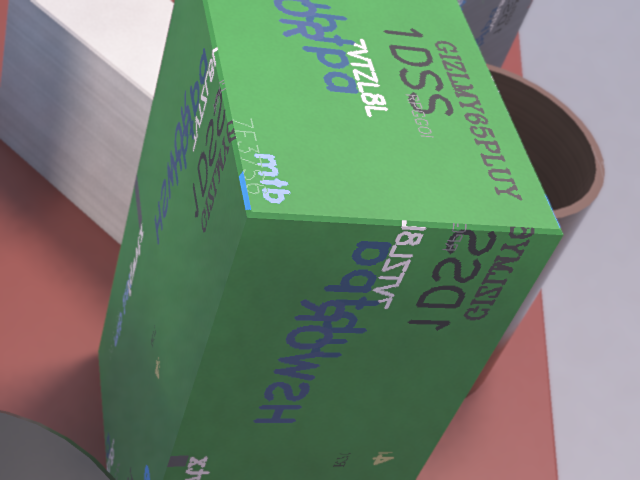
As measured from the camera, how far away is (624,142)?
2017 mm

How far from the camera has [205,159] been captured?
0.238 m

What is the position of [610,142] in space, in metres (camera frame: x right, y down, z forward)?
(0.515, -0.173, 2.005)

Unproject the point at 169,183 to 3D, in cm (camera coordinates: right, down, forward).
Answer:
(-3.6, -1.4, 27.3)

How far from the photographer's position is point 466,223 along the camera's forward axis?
219mm

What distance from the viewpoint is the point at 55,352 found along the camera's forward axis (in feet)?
1.214

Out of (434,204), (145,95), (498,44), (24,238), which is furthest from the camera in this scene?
(498,44)

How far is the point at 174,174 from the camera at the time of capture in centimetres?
26.8

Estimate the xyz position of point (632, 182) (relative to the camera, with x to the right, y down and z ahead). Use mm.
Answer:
(535, -99, 1939)

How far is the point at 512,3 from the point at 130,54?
17.7 centimetres

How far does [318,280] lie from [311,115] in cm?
3.4

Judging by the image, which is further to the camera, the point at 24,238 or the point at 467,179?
the point at 24,238

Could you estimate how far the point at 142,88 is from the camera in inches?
14.35

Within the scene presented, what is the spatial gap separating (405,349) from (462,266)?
0.027 m

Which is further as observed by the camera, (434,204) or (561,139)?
(561,139)

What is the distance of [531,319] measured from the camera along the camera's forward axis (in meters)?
0.442

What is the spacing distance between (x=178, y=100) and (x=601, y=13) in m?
2.186

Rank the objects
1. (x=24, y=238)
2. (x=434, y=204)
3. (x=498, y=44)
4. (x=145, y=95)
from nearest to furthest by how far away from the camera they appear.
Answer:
(x=434, y=204)
(x=145, y=95)
(x=24, y=238)
(x=498, y=44)

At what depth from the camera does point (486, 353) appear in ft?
0.824

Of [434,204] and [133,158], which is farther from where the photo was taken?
[133,158]

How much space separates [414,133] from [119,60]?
0.165m

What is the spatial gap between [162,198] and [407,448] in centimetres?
8.6

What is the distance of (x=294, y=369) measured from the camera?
0.793 feet
